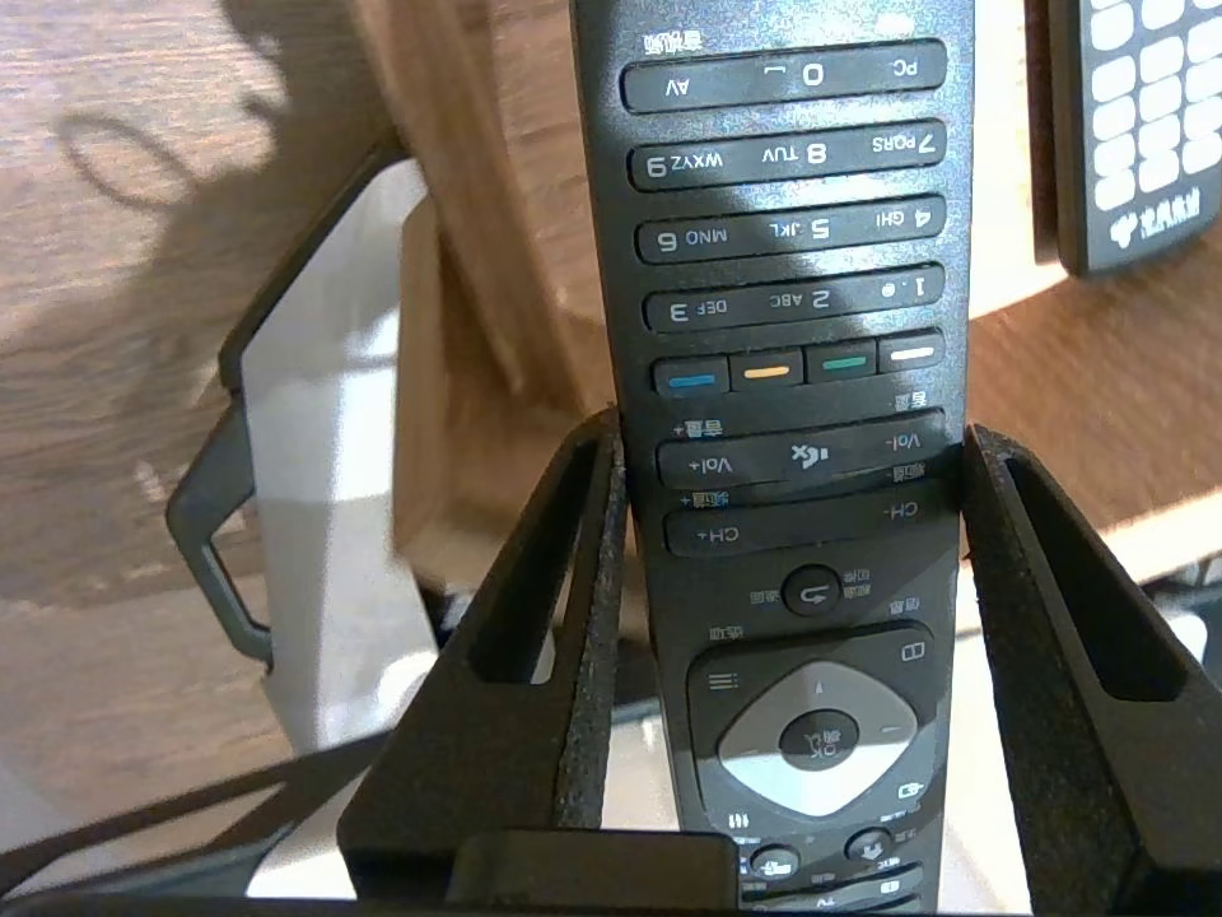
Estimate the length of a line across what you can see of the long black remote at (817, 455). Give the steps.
Real span: about 4.2 cm
Edges: (628, 455), (957, 455)
Span in pixels = 957 - 628 = 329 px
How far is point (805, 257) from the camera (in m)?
0.10
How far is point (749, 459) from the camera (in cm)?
10.4
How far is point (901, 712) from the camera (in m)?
0.12
